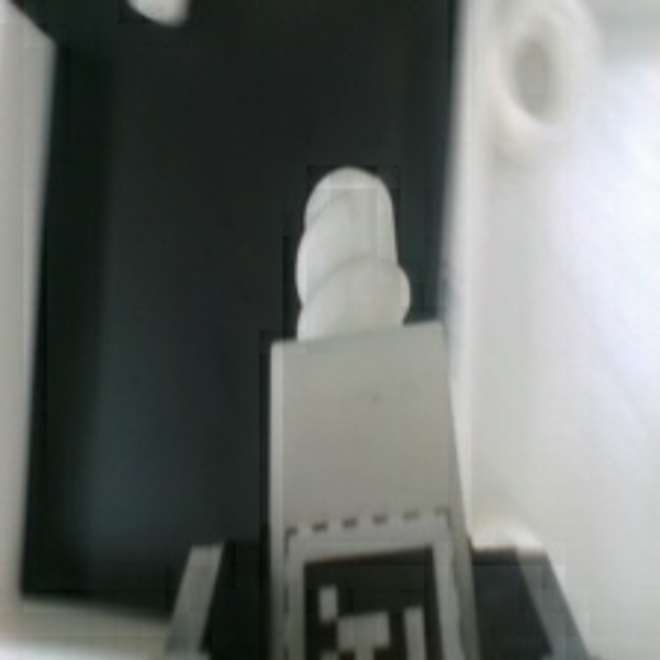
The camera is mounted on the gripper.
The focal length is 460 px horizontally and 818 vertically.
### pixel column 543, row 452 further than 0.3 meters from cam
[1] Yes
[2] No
2

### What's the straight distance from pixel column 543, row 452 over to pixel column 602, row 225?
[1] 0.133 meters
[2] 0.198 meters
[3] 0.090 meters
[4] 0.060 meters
4

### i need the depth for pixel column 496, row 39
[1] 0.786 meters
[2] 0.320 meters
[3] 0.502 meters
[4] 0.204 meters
4

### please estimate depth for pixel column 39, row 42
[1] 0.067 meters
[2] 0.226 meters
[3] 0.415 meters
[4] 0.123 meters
2

